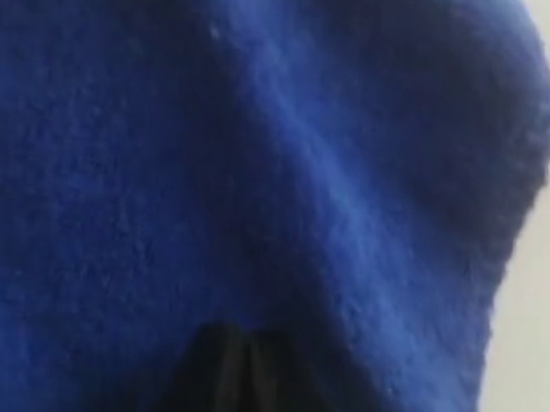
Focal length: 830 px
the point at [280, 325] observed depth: 125 mm
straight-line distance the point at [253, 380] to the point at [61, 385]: 36 mm
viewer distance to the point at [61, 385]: 121 mm
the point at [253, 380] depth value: 99 mm
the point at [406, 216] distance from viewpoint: 133 mm
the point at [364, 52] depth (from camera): 130 mm
